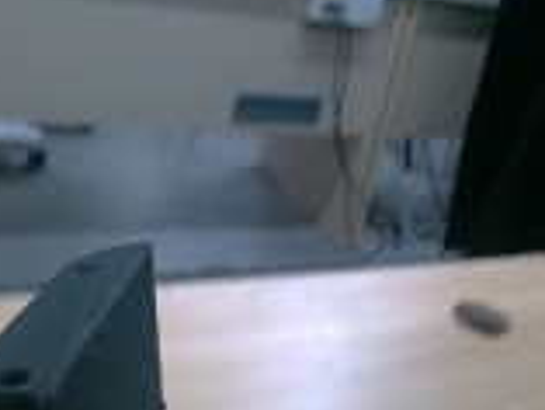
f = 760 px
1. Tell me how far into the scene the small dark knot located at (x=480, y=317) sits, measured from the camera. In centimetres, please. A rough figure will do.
60 centimetres
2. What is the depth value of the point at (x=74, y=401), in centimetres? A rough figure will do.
7 centimetres
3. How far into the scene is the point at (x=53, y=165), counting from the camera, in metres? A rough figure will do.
2.13 metres
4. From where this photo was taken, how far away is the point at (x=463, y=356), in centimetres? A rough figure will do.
55 centimetres
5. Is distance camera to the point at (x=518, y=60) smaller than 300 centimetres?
Yes
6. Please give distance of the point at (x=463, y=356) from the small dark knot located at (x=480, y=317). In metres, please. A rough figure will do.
0.06 metres
